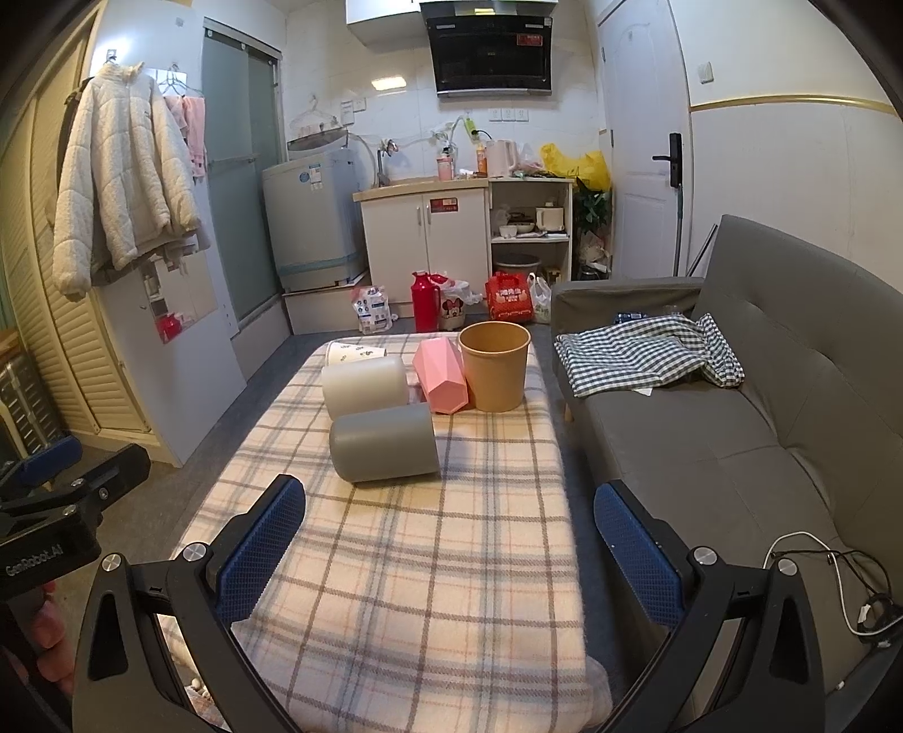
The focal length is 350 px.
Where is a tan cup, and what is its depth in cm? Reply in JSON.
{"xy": [496, 342], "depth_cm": 46.6}
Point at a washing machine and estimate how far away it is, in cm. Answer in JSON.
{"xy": [315, 220], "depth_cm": 170.5}
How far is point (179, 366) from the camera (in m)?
1.096
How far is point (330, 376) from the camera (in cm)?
41.0
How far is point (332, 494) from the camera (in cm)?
33.6
